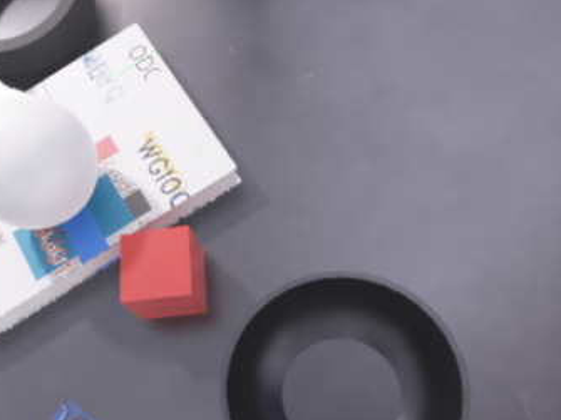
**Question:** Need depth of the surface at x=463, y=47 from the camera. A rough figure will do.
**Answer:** In this image, the depth of the surface at x=463, y=47 is roughly 37 centimeters.

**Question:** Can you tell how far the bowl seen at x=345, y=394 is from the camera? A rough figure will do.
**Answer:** The distance between the lens and the bowl seen at x=345, y=394 is 30 centimeters.

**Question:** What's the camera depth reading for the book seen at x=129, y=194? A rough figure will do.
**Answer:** Relative to the camera, the book seen at x=129, y=194 sits at a depth of 33 centimeters.

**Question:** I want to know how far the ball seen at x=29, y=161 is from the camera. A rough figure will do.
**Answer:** The ball seen at x=29, y=161 sits 28 centimeters from the camera.

